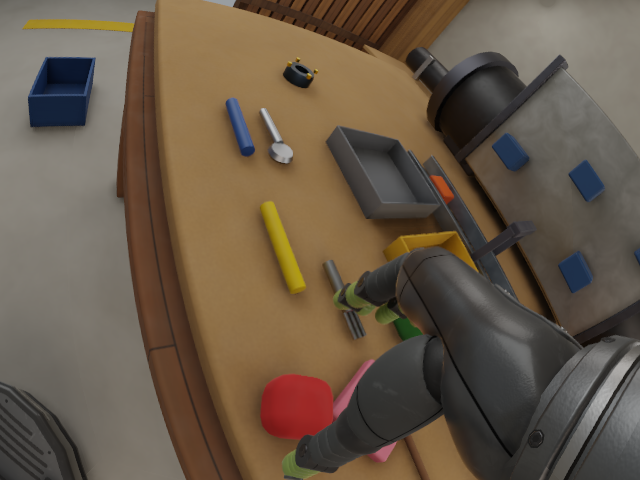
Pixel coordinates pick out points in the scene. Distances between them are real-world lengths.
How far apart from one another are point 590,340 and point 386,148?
28.11 inches

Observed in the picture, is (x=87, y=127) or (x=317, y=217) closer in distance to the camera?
(x=317, y=217)

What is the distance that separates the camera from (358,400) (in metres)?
0.101

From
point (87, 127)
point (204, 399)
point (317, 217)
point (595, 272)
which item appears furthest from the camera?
point (87, 127)

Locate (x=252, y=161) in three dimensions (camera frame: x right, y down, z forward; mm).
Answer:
(-100, -116, 461)

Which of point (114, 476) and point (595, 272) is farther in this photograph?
point (114, 476)

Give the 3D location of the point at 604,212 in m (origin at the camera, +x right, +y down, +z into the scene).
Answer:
(0.665, -0.064, 0.546)

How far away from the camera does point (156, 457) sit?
73.9cm

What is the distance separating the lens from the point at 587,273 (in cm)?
54.8

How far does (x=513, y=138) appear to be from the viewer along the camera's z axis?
0.690 m

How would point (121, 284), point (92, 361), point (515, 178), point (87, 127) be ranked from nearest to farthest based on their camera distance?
point (515, 178)
point (92, 361)
point (121, 284)
point (87, 127)

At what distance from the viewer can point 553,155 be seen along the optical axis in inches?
25.12

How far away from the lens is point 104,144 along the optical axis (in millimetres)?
1219

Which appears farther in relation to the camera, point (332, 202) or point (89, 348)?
point (89, 348)

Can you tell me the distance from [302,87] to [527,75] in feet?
9.791

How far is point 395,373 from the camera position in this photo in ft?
0.300

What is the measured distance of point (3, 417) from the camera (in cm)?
40.1

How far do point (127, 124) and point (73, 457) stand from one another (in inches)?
31.17

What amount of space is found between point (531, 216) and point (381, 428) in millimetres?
812

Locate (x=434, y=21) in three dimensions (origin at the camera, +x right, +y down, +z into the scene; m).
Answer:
(1.295, -2.471, 2.907)

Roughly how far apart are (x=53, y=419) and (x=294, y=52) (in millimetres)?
1196

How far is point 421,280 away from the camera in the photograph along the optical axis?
11.5 cm

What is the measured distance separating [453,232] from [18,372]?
1.255m
